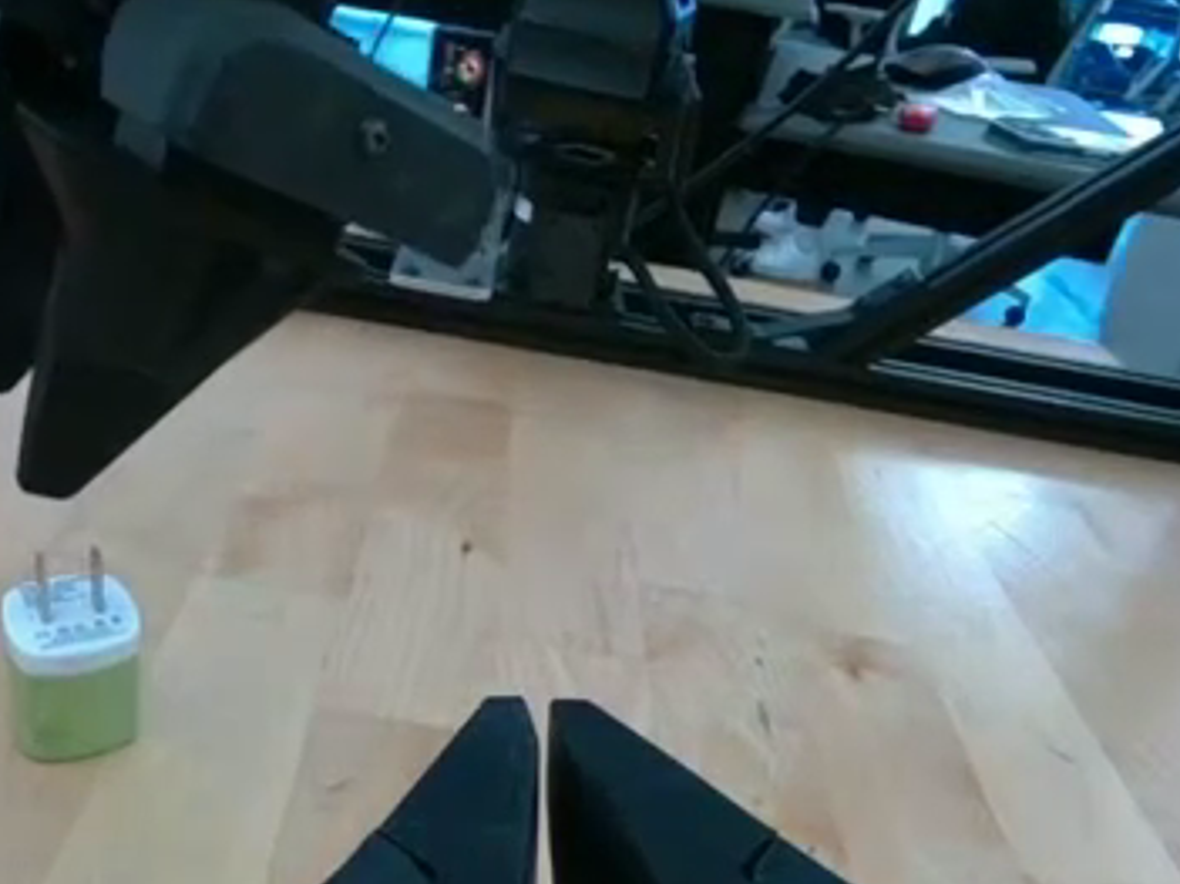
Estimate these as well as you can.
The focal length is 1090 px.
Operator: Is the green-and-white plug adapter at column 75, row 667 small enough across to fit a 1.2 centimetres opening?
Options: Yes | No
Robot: No
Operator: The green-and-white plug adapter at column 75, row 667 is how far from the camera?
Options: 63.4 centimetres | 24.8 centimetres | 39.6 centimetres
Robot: 24.8 centimetres
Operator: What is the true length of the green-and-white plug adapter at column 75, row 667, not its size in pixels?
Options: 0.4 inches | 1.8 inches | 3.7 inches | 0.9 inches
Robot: 1.8 inches
